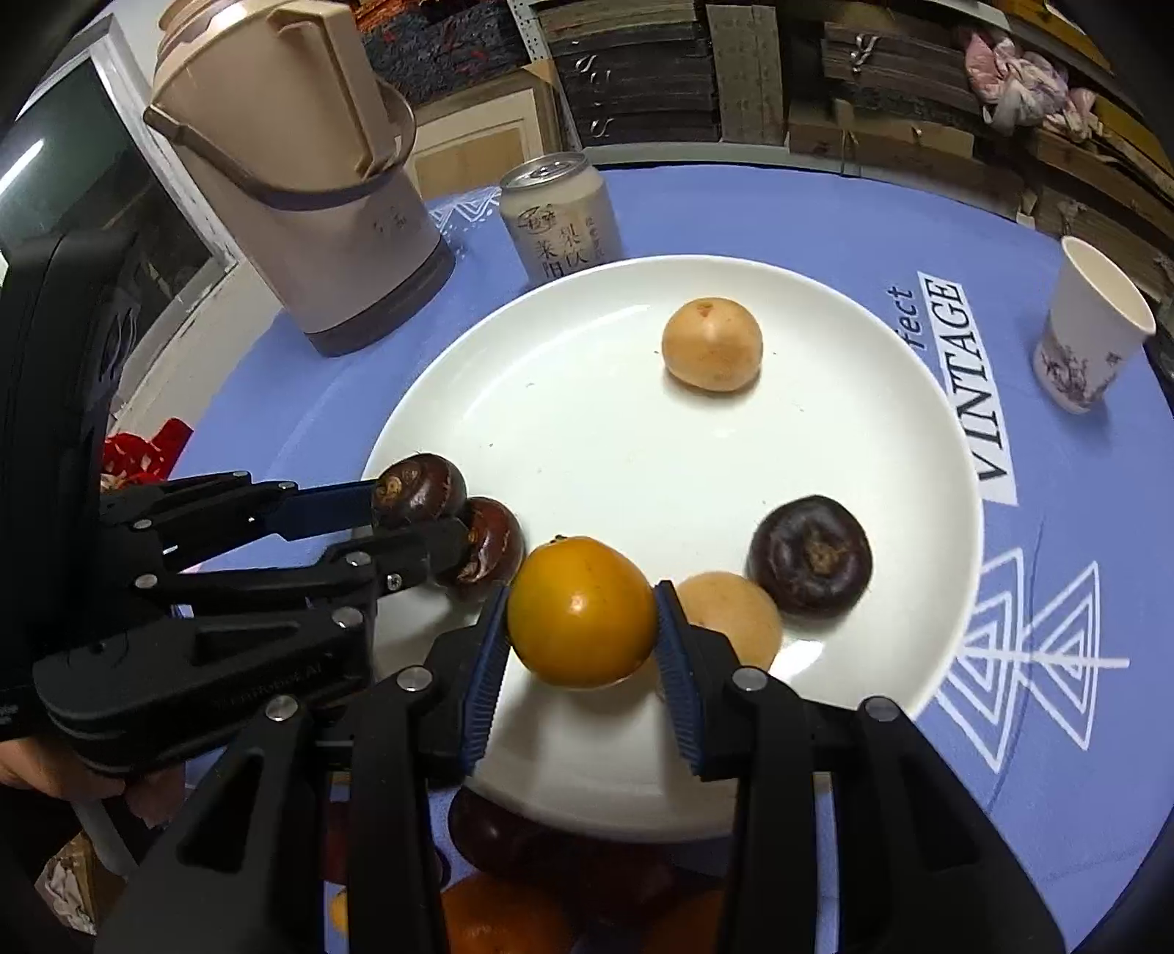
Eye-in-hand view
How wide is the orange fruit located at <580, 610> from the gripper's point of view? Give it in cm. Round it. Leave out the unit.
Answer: 3
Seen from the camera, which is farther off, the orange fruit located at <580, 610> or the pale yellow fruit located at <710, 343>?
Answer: pale yellow fruit
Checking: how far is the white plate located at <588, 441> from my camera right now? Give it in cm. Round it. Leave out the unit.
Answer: 21
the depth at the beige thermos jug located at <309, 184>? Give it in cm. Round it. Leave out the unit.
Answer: 21
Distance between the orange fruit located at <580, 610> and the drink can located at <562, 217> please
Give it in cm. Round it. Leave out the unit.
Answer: 21
